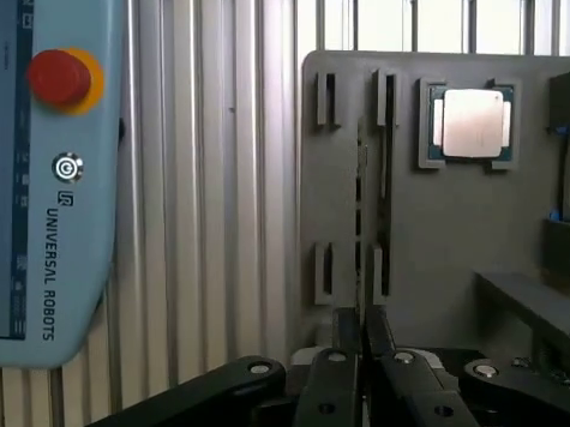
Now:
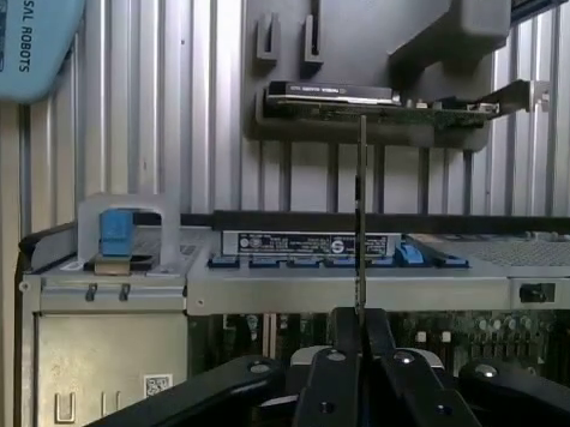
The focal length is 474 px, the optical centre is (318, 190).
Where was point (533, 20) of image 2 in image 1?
out of view
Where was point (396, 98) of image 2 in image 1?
hidden
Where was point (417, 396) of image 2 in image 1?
on the gripper
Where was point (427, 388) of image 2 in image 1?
on the gripper
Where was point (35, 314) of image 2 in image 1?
out of view
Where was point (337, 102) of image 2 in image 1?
hidden
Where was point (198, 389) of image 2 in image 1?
on the gripper
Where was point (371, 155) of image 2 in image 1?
hidden
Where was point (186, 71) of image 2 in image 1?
[232, 300]
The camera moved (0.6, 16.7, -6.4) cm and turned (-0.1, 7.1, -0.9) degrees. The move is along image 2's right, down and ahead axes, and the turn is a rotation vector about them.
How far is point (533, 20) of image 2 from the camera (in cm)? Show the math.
Match in image 1: out of view, so can't triangulate
Depth by eye ≈ 41.7 cm
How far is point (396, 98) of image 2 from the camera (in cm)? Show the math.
Match in image 1: hidden, so can't triangulate
Depth by eye ≈ 31.9 cm
